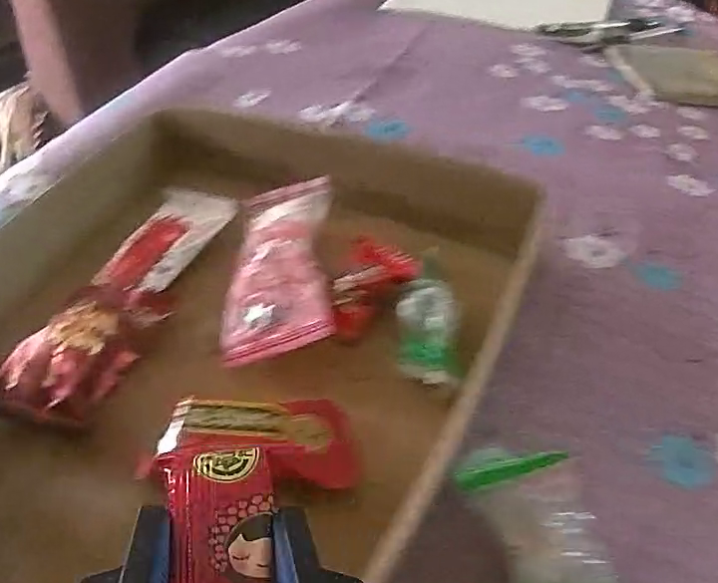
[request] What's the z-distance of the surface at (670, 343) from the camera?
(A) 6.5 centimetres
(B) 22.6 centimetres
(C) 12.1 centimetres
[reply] B
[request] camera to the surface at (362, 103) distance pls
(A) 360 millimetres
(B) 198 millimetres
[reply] A
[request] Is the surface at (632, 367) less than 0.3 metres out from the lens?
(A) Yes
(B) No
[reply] A
